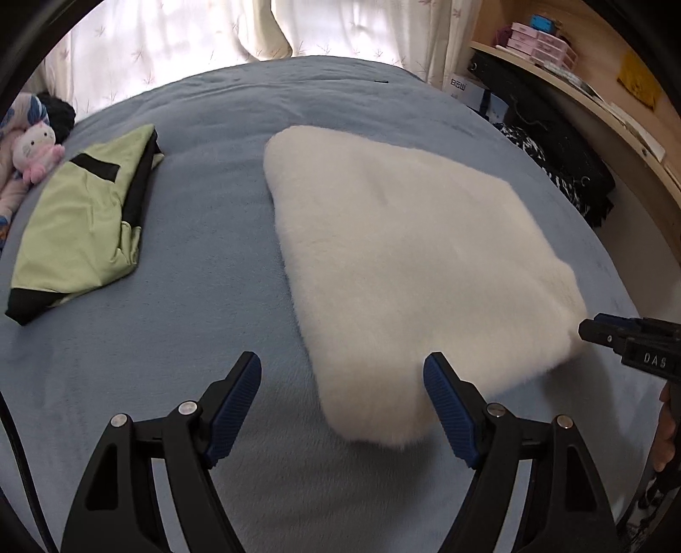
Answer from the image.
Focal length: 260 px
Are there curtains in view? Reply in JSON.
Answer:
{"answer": "yes"}
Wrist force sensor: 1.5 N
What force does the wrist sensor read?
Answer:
The wrist force sensor reads 1.5 N.
what is distance of point (261, 335) to the camera
Answer:
196 mm
Farther one, point (195, 332) or point (496, 467)?
Answer:
Point (195, 332)
depth of the blue bed cover at pixel (170, 340)
Answer:
179 mm
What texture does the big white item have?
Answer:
It looks soft and fluffy, like short fur.
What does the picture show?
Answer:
A gripper's black and blue fingers are over a bed with a fluffy white item, a folded green and black cloth and some plush toys on it.
